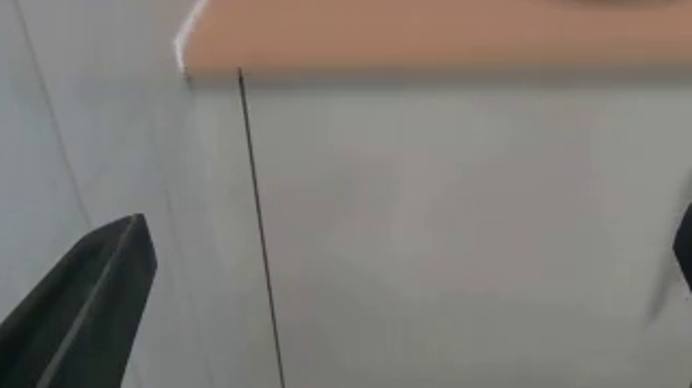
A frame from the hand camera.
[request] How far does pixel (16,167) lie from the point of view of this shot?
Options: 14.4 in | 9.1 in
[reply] 9.1 in
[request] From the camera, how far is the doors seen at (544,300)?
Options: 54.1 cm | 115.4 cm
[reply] 54.1 cm
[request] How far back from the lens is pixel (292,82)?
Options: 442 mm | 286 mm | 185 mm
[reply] 442 mm
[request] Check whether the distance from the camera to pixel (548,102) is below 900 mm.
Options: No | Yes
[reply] Yes
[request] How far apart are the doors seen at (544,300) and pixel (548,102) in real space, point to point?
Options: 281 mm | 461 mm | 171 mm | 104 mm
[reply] 171 mm
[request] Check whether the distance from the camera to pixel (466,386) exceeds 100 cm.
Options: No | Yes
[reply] No
